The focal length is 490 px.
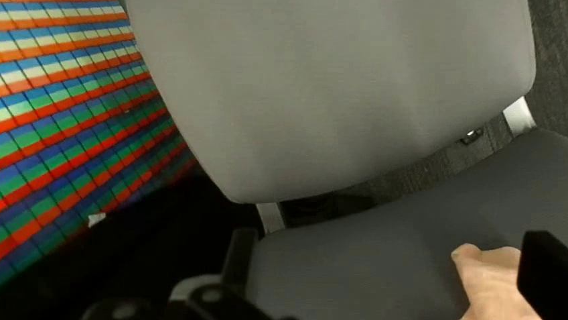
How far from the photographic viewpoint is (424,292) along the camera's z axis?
0.497 meters

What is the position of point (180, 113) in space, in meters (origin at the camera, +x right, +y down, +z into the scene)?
(-0.147, -0.065, 0.707)

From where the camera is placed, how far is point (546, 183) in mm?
529

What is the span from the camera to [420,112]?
26.74 inches

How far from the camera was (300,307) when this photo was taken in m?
0.568

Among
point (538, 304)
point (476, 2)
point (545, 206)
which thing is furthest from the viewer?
point (476, 2)

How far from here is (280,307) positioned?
0.582 m

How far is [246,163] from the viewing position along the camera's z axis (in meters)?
0.725

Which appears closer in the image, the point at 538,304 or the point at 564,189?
the point at 538,304

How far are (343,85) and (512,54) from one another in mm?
233

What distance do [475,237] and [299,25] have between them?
33.9cm

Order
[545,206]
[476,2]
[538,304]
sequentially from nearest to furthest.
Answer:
1. [538,304]
2. [545,206]
3. [476,2]

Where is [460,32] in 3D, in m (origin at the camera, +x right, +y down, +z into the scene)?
(0.228, -0.164, 0.635)

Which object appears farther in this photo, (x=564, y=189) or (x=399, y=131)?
(x=399, y=131)

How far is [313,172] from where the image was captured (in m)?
0.728

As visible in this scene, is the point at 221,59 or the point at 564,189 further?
the point at 221,59

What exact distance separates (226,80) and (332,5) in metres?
0.173

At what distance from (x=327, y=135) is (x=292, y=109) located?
0.203 feet

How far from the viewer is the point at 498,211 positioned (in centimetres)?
53.4

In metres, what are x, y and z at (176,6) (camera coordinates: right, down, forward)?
(-0.141, -0.201, 0.657)

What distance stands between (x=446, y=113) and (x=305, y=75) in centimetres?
20.6

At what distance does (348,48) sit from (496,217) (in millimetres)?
280

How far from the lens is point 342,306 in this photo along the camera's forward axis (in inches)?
21.29
